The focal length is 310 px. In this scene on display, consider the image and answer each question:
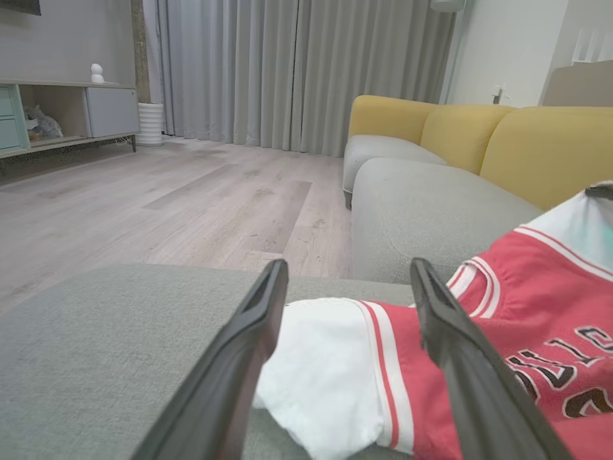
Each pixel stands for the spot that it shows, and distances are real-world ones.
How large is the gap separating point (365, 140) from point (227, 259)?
4.741 ft

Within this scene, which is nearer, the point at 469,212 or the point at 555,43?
the point at 469,212

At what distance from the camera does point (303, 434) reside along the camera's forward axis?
6.39 inches

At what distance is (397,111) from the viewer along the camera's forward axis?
8.286 feet

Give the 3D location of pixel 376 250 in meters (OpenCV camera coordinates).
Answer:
(0.141, 0.041, 0.617)

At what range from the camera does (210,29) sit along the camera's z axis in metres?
3.262

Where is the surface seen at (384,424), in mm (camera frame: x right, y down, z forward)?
(43, 107, 162)

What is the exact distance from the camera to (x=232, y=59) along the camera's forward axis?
10.951 feet

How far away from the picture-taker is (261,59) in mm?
3307

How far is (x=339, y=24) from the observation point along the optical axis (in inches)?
122.56

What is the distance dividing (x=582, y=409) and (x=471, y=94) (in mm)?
2766

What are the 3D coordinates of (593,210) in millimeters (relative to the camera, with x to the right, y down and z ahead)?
(319, -23, 305)

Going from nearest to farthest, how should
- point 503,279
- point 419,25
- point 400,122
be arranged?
point 503,279, point 400,122, point 419,25

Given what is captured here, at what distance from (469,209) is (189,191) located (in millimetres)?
1547

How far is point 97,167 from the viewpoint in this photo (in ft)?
7.011

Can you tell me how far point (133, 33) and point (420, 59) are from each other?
101.97 inches

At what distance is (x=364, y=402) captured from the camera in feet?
0.565

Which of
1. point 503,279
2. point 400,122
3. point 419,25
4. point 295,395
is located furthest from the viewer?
point 419,25

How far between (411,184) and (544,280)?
0.675 m

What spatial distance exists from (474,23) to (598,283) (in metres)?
3.072

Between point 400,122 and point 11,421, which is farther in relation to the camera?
point 400,122

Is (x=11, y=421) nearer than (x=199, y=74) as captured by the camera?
Yes

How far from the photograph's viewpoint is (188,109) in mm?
3549
